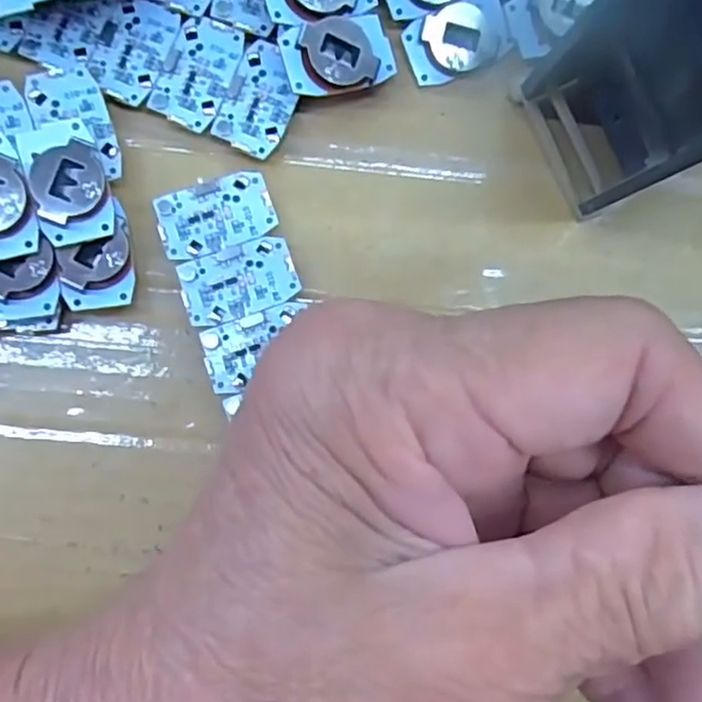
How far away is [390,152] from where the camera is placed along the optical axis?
179 mm

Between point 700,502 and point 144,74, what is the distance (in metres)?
0.162

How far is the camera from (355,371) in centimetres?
9.1

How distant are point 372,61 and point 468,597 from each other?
0.445 feet

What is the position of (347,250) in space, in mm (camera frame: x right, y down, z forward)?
(-1, -27, 176)

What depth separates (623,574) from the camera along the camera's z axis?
0.091 meters

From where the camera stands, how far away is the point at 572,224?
180 mm

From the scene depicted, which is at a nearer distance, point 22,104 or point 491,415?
point 491,415

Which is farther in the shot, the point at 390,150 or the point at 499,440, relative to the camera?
the point at 390,150

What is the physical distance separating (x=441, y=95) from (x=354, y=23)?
0.101 feet

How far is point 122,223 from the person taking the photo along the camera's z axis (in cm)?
16.7

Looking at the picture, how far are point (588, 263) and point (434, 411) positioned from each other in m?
0.107

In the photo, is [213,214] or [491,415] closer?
[491,415]

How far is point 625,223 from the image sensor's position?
7.10 inches

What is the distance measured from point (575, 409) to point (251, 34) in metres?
0.136

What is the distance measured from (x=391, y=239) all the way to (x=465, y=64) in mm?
52

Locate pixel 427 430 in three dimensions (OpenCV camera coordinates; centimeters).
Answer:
(1.1, 1.1, 9.2)

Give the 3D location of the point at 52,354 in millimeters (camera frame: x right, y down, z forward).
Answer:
(-77, 1, 168)

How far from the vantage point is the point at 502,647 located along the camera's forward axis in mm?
85

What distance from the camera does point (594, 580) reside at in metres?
0.091

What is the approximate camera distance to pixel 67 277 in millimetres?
161
